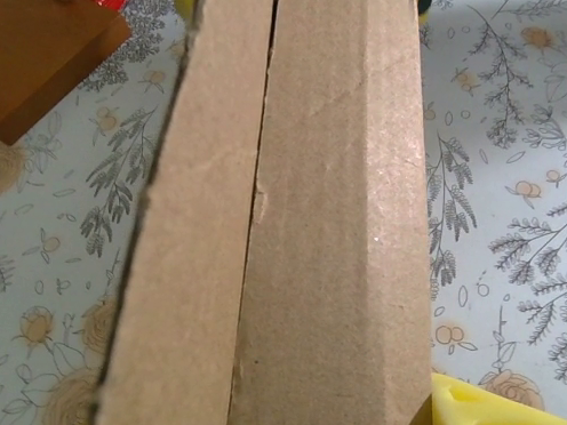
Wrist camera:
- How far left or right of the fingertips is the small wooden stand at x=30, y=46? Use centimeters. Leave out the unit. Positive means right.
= -19.8
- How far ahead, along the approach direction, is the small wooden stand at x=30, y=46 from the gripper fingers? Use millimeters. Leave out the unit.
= 262
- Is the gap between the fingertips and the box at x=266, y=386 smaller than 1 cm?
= No
